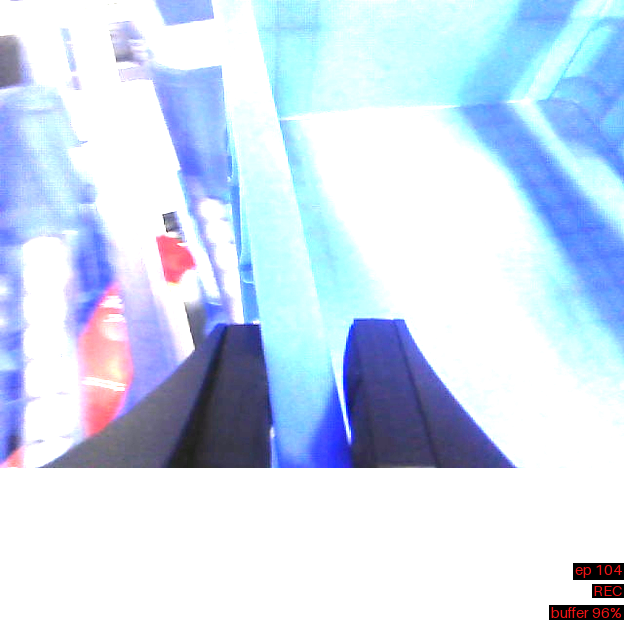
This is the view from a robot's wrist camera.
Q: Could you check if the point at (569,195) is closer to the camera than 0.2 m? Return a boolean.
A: false
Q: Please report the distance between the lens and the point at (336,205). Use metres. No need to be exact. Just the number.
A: 0.34
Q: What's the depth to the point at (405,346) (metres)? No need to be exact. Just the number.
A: 0.10
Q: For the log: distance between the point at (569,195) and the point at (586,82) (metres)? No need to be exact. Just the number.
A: 0.11
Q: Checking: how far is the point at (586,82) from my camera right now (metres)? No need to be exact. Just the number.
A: 0.40
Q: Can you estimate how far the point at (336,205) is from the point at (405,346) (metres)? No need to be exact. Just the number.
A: 0.24
